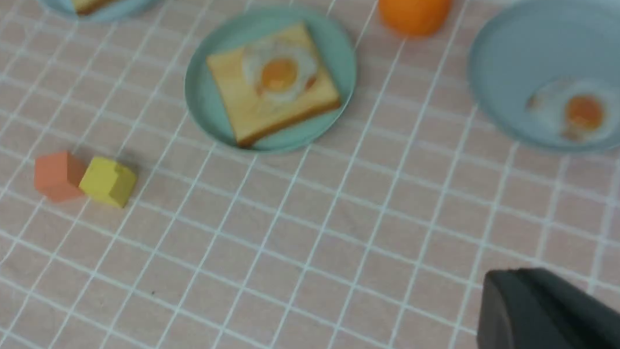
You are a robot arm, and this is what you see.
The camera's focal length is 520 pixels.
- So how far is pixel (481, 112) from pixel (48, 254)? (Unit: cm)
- 46.0 cm
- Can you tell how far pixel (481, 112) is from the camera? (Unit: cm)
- 54.0 cm
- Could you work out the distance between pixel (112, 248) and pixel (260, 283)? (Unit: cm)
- 15.5 cm
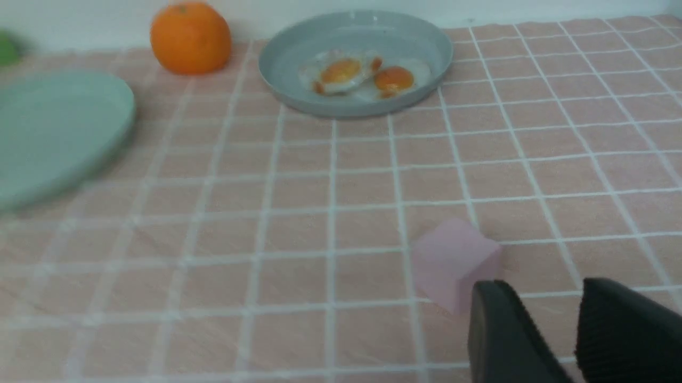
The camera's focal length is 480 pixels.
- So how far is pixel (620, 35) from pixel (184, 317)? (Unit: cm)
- 48.4 cm
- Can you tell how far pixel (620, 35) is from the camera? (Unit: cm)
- 49.0 cm
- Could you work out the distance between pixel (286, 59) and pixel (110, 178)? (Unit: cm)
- 20.8 cm
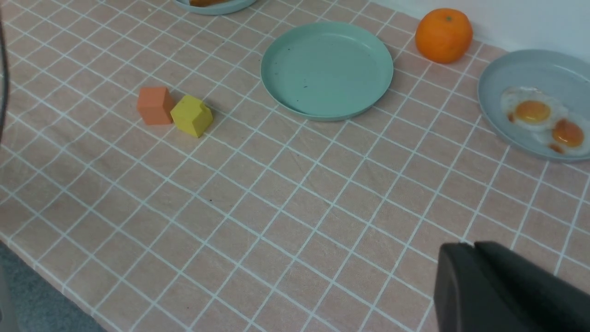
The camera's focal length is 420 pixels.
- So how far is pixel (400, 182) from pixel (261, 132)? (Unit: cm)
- 19.2 cm
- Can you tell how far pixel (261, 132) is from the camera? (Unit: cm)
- 55.6 cm
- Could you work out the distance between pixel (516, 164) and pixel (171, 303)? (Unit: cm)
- 43.1 cm
